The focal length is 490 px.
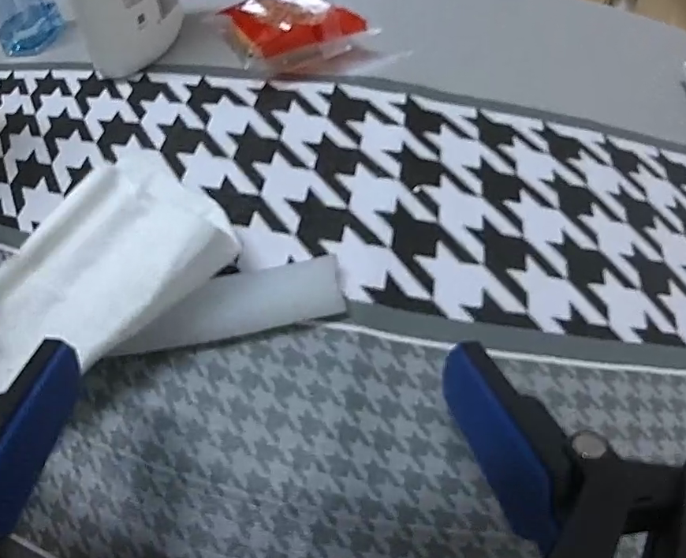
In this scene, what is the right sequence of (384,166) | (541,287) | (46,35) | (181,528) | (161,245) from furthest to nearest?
(46,35), (384,166), (541,287), (161,245), (181,528)

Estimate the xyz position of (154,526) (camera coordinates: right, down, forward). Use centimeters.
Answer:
(-5.2, 7.6, 12.3)

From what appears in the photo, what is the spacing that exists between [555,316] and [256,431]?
0.362 ft

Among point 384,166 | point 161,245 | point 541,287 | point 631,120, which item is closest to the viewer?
point 161,245

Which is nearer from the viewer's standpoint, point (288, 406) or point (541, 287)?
point (288, 406)

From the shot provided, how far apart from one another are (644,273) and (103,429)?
0.693 ft

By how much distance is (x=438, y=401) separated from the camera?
0.149 meters

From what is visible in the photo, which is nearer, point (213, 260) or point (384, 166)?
point (213, 260)

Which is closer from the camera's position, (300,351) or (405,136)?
(300,351)

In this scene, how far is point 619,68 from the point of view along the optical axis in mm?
252

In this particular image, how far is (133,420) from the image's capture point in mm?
140

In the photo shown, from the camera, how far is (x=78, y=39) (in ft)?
0.839

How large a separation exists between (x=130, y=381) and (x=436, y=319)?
104 millimetres

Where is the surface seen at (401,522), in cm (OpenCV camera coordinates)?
(1.9, 7.1, 12.9)

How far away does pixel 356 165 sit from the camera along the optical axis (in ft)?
0.654

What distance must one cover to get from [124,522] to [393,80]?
8.80 inches

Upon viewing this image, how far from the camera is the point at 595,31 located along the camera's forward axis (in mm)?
275

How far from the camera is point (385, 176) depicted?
0.641 feet

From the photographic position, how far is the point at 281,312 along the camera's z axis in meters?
0.156

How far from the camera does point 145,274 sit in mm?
140

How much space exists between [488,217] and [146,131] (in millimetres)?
159

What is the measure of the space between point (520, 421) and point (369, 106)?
6.74 inches

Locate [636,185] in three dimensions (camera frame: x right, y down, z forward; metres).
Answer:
(0.145, -0.039, 0.200)
